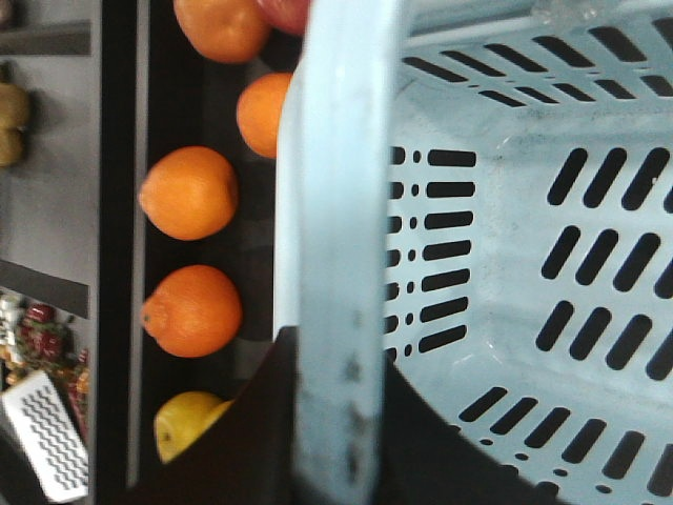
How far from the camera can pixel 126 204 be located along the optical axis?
64.0 centimetres

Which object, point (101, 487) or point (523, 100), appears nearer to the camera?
point (523, 100)

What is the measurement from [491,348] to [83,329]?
718 millimetres

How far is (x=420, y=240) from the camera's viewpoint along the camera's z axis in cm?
26.8

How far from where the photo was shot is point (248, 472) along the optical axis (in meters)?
0.07

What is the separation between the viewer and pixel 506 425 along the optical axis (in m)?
0.26

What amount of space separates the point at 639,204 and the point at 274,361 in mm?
232

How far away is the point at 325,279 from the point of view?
7.4cm

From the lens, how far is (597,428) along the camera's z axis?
0.837 ft

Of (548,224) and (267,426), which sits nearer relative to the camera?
(267,426)

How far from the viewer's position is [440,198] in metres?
0.28

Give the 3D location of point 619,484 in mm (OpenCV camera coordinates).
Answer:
(126, 105, 222)

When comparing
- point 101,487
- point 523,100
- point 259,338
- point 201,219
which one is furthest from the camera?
point 101,487

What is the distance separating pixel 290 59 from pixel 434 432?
0.47 m

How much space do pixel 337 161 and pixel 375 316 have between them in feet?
0.07

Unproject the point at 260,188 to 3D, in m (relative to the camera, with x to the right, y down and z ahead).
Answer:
(-0.062, -0.046, 0.534)

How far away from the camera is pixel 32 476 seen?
0.97 m

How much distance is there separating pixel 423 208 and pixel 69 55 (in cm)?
74.3

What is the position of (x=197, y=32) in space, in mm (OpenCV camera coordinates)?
(-111, -181, 471)

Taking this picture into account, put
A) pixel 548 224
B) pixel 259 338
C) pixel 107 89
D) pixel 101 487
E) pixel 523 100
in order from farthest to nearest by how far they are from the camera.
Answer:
pixel 101 487
pixel 107 89
pixel 259 338
pixel 548 224
pixel 523 100

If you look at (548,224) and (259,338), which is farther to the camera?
(259,338)

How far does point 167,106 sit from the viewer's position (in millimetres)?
558

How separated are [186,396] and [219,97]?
0.32 meters
